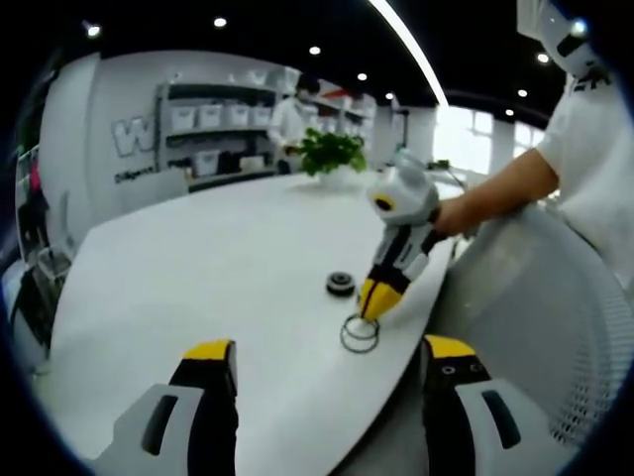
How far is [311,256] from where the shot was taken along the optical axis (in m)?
0.407

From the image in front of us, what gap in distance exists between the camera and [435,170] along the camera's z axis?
325.7 cm

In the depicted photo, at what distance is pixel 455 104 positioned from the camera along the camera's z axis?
11.147ft

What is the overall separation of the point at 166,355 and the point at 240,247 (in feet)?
0.935

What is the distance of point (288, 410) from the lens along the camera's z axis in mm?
147

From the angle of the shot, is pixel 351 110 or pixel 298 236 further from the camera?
pixel 351 110

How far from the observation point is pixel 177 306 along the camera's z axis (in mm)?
252

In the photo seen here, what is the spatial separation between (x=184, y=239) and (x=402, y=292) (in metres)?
0.508

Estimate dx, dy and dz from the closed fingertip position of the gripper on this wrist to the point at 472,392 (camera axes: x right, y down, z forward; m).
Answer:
(0.051, -0.004, -0.067)

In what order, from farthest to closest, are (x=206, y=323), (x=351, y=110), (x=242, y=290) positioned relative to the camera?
1. (x=351, y=110)
2. (x=242, y=290)
3. (x=206, y=323)

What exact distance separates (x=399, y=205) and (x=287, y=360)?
0.688ft

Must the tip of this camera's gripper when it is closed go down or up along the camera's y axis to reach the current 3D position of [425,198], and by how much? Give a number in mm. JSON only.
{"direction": "up", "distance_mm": 109}

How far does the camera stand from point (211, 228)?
1.725 feet

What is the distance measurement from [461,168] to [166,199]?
513.5 cm

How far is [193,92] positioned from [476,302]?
107.77 inches

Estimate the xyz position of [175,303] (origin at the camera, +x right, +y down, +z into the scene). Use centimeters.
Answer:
(-22.5, 9.2, 25.7)

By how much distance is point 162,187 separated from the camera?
3.087 ft

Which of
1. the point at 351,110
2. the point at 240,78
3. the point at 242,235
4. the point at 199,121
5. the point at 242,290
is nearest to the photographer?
the point at 242,290

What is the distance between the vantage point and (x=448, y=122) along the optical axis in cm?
366.7

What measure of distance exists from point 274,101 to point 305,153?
205.9cm

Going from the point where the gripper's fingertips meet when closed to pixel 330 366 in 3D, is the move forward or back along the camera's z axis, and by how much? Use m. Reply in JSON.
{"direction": "forward", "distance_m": 0.079}

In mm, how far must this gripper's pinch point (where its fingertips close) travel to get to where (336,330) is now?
135

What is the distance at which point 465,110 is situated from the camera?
329.4cm

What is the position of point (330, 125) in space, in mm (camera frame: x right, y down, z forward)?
(125, -2084, 3313)

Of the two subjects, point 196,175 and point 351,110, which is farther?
point 351,110

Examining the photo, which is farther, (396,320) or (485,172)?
(485,172)

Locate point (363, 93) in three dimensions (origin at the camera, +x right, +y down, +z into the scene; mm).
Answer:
(841, -3171, 3598)
